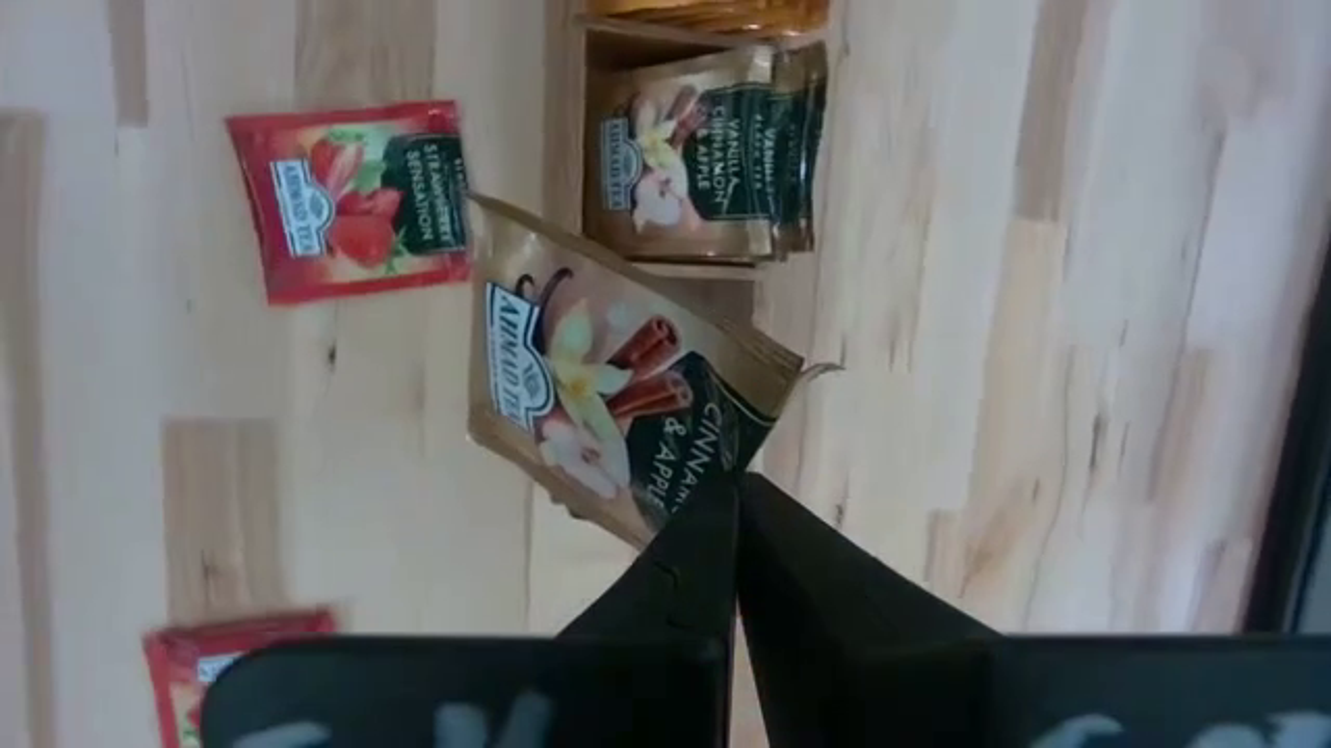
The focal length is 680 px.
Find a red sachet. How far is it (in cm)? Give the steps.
Position in the image: (354, 173)
Endpoints: (253, 211), (466, 183)
Size in the image = √((466 - 253)² + (211 - 183)²) = 215 px
Actual size ≈ 7.3 cm
Depth = focal length × actual size / size in the image = 680 × 7.3 / 215 = 23.1 cm
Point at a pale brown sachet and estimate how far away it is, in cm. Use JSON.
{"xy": [631, 387], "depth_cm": 11.2}
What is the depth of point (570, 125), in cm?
21.8
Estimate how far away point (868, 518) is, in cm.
33.0
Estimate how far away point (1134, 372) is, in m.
0.361
